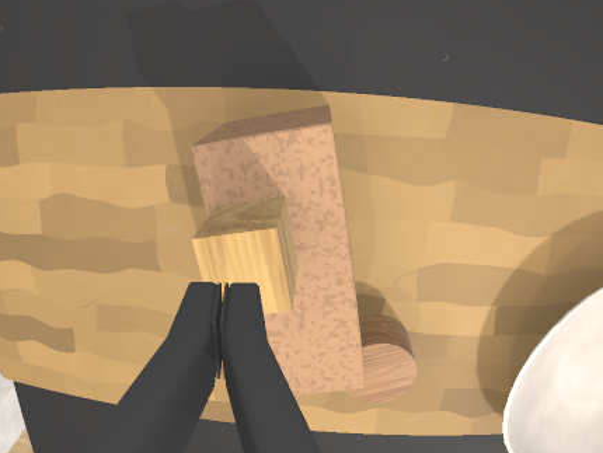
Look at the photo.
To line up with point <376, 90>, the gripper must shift right.
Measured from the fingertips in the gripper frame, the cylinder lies 7.2 cm to the right, 10.0 cm down and 8.5 cm forward.
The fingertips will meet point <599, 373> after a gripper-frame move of 23.7 cm to the right, 13.5 cm down and 8.7 cm forward.
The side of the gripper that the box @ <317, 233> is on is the right.
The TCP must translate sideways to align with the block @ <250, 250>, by 0.5 cm to the right.
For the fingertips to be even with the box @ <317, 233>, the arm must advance 6.3 cm.
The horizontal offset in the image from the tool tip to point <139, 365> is 7.4 cm to the left.
